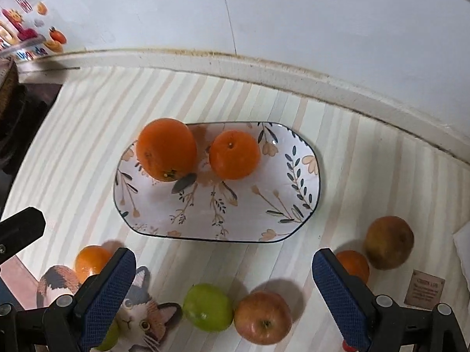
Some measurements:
Which direction, right or left, gets the brownish fruit at (389, 242) over to the red apple? left
The brownish fruit at (389, 242) stays where it is. Does the floral plate at (264, 209) need to be moved left or right to reach it? right
With an aperture of 30 mm, is the gripper too narrow for the smaller orange at (235, 153)? yes
Where is the brownish fruit at (389, 242) relative to the smaller orange at (235, 153) in the image, left or right? right
The red apple doesn't move. Which direction in the frame, up or down, does the smaller orange at (235, 153) have to travel to reach it? down
